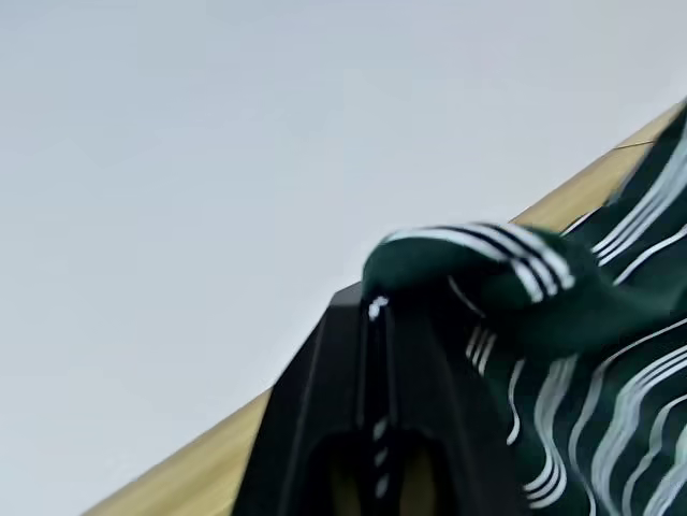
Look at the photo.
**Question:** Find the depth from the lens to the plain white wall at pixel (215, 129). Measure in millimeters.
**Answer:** 419 mm.

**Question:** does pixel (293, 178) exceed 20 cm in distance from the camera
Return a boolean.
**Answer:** True

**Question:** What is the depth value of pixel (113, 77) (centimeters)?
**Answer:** 37.8 cm.

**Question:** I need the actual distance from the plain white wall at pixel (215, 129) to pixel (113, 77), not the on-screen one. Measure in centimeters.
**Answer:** 11.9 cm.

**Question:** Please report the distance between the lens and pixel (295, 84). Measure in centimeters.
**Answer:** 42.8 cm.

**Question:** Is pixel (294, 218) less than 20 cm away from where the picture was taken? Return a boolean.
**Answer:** False

